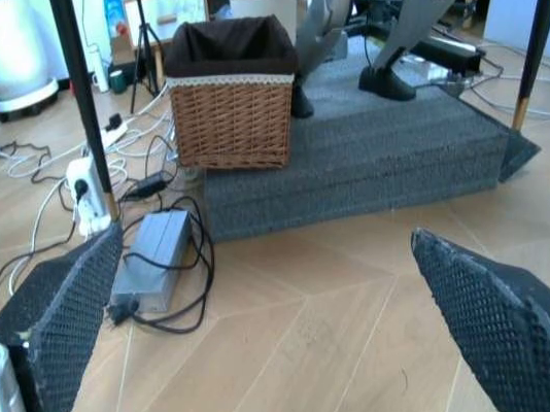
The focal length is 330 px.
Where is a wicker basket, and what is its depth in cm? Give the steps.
Location: (232, 124)
Endpoints: (175, 122), (288, 122)
Span in pixels = 288 − 175 = 113 px
True span ≈ 28.7 cm
Distance = focal length × true span / span in pixels = 330 × 28.7 / 113 = 83.8 cm
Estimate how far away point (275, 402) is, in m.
0.590
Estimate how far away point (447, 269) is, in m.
0.113
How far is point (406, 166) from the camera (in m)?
0.851
